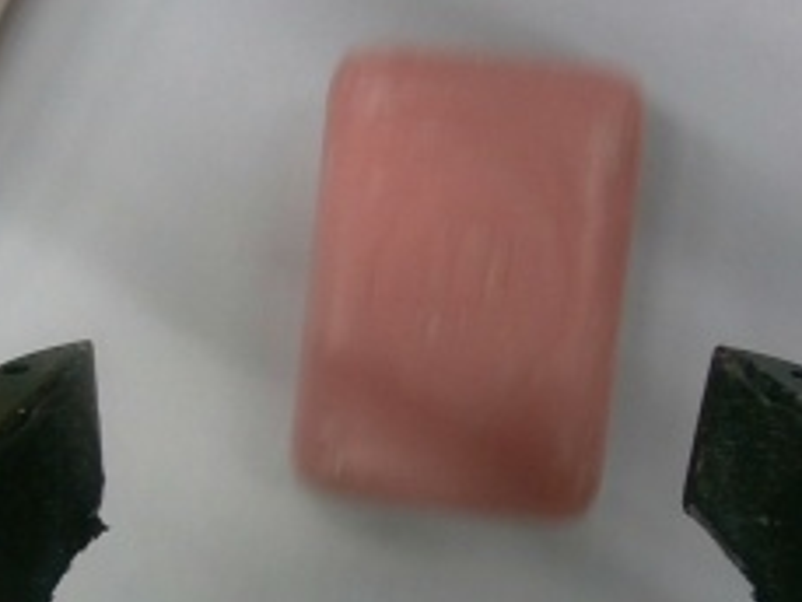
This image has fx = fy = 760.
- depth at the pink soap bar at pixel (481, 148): 0.121 metres
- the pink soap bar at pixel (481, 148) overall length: 0.072 metres
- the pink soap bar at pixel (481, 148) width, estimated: 0.051 metres
